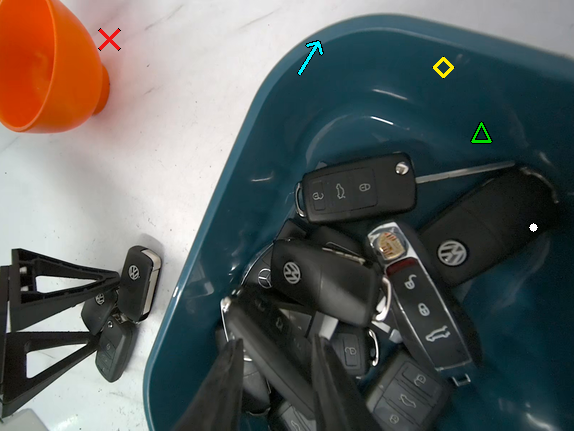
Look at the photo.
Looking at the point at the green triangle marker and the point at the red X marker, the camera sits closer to the point at the green triangle marker.
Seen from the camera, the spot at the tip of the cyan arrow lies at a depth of one hundred millimetres.
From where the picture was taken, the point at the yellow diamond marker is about ninety-eight millimetres away.
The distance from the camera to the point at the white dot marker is one hundred twenty millimetres.
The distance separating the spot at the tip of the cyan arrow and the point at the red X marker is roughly two hundred fifty-one millimetres.
